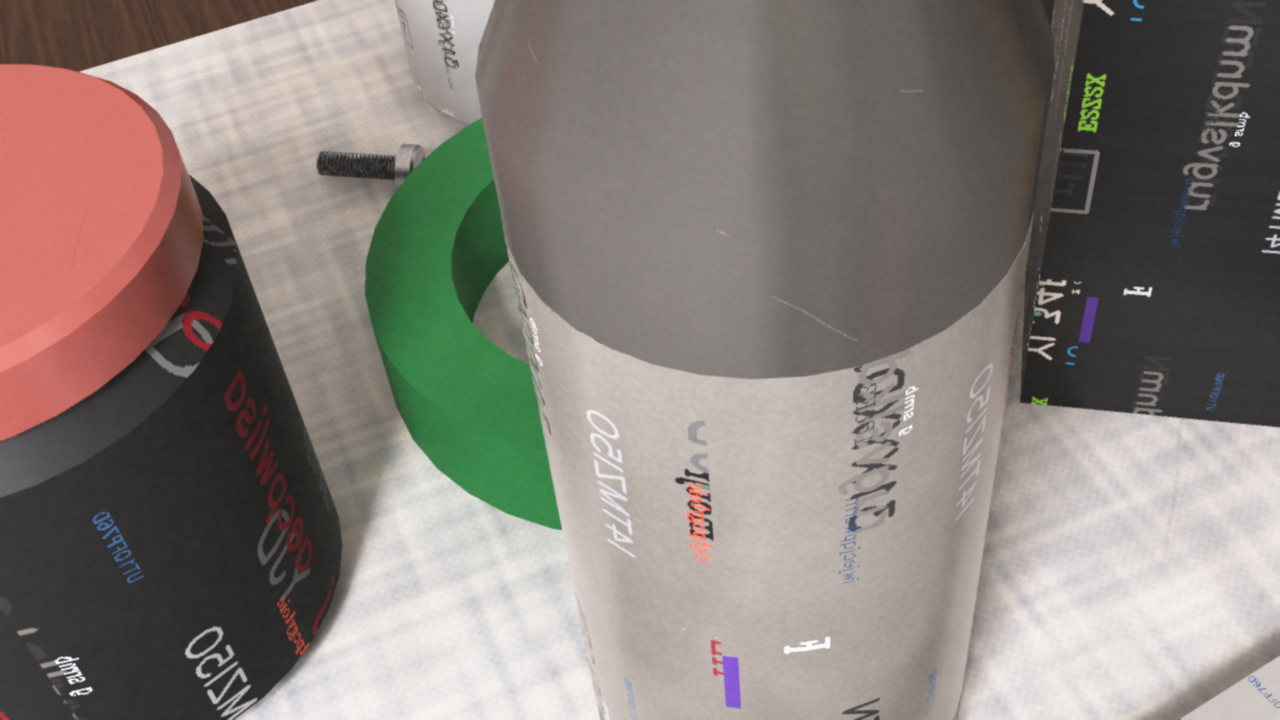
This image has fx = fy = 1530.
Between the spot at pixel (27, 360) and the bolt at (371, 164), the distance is 6.5 inches.
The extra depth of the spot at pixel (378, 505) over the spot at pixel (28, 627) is 2.9 inches.
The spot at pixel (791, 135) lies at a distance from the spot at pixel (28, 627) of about 5.8 inches.
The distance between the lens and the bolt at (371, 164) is 14.0 inches.
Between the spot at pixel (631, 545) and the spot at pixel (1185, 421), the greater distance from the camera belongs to the spot at pixel (1185, 421).
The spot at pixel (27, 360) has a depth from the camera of 7.8 inches.
